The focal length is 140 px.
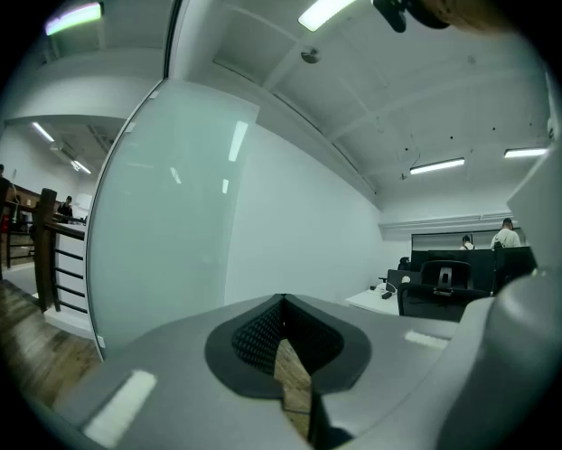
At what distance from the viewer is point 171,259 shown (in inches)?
26.25

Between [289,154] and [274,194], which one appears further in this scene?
[289,154]

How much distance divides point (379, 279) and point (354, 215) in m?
2.196

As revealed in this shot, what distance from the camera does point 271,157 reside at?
148.5 centimetres

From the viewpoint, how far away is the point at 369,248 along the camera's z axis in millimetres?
2755

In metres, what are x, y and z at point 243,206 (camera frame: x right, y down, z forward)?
(-0.351, -0.174, 1.242)

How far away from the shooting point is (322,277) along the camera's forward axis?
176.2 centimetres

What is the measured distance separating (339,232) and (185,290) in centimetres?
209.2

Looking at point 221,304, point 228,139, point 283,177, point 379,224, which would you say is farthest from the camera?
point 379,224

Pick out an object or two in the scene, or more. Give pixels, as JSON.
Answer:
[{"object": "frosted glass partition", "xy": [166, 221]}]

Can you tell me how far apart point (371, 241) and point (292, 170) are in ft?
8.584

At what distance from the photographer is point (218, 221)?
2.838ft

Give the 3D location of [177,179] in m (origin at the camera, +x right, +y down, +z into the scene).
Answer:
(-0.648, -0.289, 0.713)

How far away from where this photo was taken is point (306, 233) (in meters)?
1.668

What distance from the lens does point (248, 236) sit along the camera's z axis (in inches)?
48.85

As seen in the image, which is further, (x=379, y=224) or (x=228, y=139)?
(x=379, y=224)

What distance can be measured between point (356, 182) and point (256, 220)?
2.890m

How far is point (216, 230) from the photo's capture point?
2.802 feet
